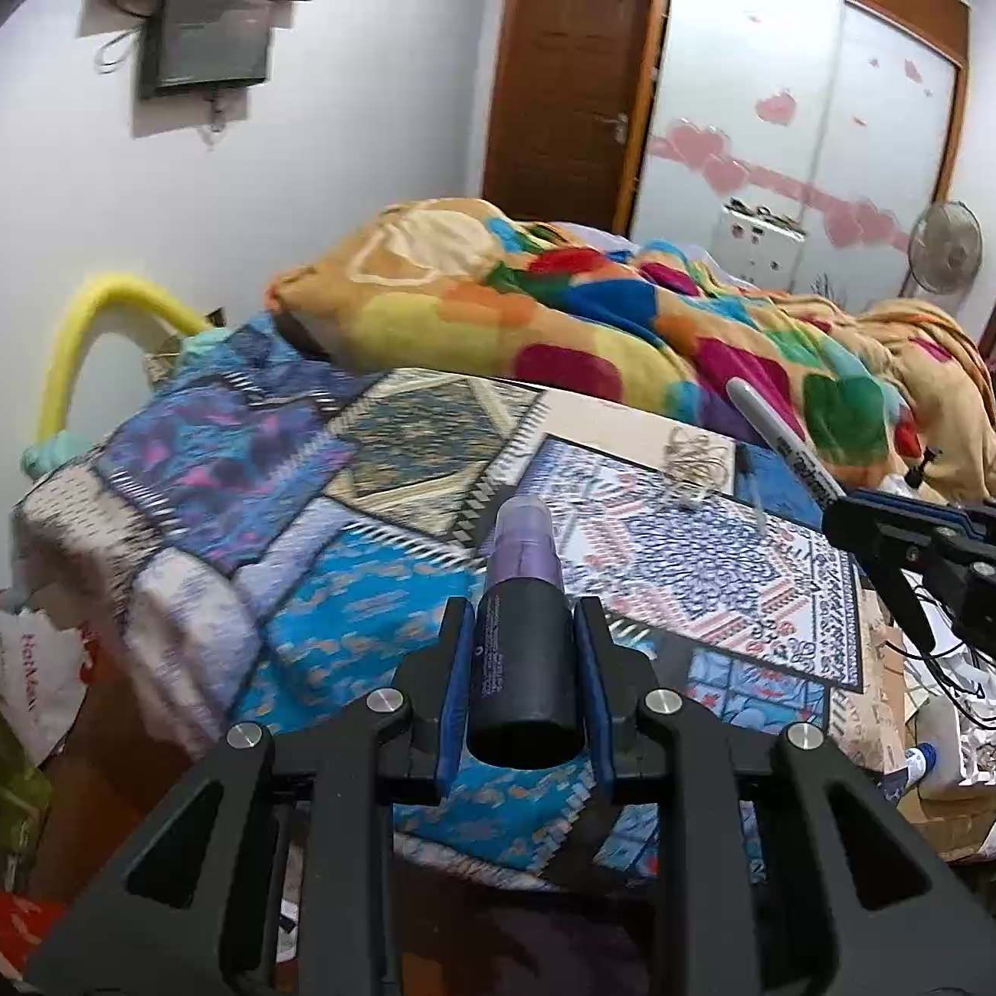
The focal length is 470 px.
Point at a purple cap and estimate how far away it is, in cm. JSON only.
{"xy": [525, 549], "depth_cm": 12.9}
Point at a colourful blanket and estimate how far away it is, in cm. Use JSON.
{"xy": [602, 322], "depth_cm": 59.8}
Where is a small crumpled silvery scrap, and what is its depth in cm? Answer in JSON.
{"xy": [694, 468], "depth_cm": 44.9}
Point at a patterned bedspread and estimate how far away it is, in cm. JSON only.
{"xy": [372, 614], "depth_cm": 30.1}
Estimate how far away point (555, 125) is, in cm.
207.1
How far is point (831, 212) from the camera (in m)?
1.548
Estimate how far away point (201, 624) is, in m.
0.264
